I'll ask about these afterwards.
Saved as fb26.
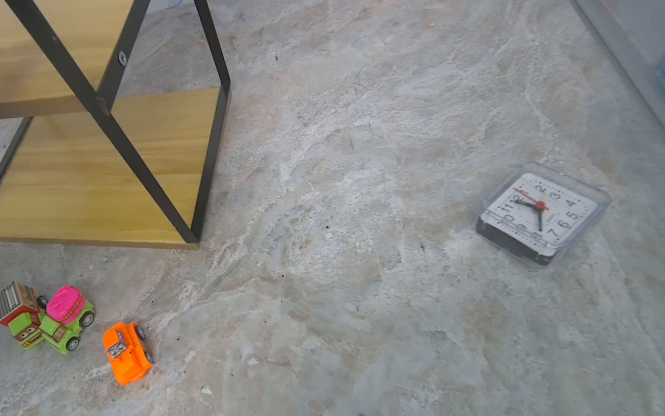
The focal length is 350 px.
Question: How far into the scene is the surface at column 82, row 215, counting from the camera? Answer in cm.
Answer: approx. 32.6cm

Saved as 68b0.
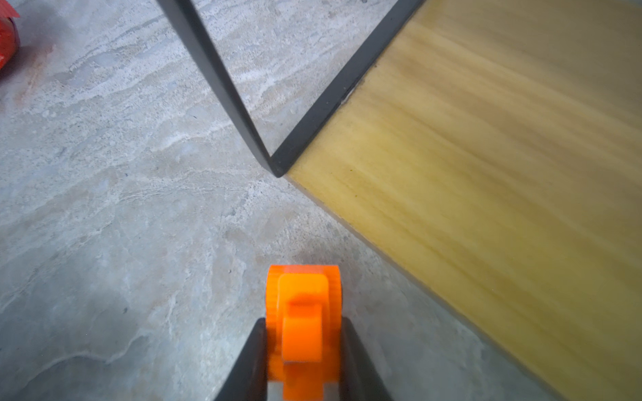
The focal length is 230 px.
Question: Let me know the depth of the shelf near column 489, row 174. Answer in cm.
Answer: approx. 12.1cm

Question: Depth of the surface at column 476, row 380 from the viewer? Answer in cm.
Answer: approx. 10.7cm

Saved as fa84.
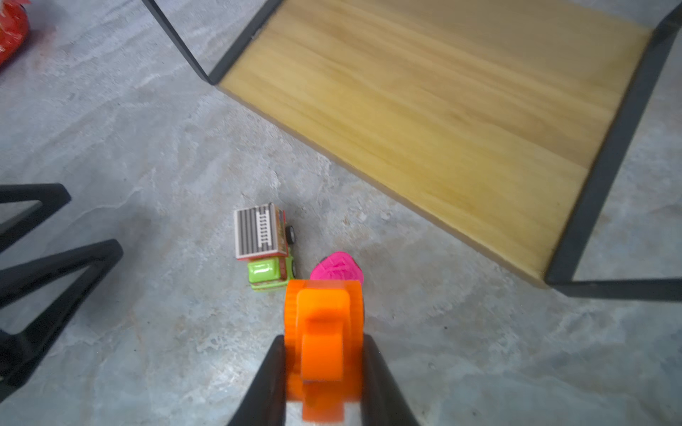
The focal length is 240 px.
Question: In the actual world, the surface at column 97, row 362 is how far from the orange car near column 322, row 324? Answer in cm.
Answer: approx. 20.1cm

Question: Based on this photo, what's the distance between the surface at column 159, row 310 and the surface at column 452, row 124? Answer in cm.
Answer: approx. 24.9cm

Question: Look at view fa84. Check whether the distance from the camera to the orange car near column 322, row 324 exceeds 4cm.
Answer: yes

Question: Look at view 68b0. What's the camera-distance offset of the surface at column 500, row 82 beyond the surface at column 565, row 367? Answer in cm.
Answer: approx. 3.7cm

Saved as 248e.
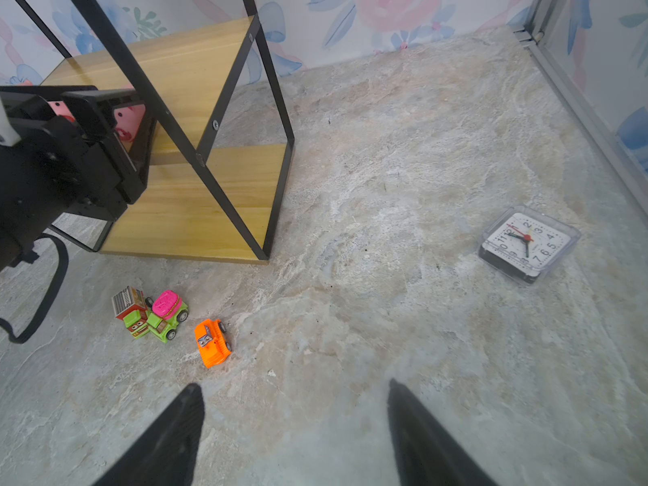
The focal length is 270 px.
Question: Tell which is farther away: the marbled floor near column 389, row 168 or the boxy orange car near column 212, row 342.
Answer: the marbled floor

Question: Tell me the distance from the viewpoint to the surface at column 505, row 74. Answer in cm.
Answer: approx. 44.1cm

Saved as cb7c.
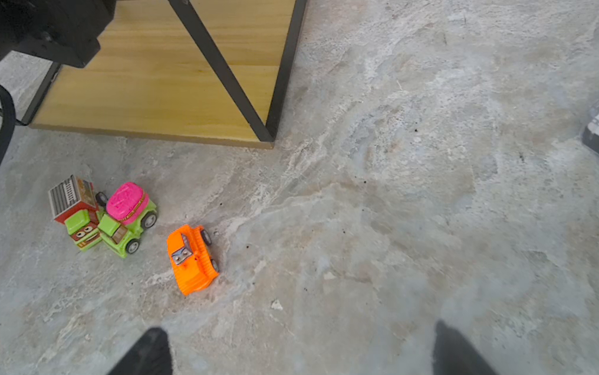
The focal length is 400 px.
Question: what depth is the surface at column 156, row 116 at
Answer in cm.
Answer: approx. 38.3cm

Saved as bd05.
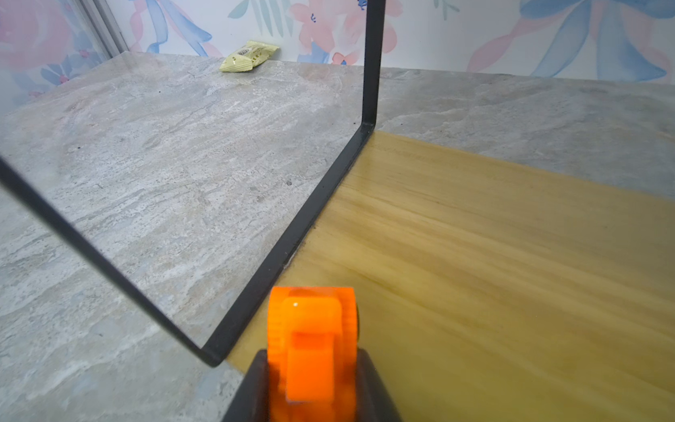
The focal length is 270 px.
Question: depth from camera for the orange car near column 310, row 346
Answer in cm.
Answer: approx. 7.0cm

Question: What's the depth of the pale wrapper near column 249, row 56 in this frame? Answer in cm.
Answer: approx. 36.2cm

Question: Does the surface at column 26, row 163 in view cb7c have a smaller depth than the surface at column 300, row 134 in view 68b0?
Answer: no

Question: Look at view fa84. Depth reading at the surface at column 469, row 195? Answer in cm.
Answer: approx. 15.9cm

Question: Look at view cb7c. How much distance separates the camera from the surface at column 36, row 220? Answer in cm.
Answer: approx. 38.6cm

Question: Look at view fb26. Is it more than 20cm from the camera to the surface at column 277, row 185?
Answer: yes

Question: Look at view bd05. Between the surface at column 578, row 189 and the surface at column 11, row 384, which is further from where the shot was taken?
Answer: the surface at column 578, row 189

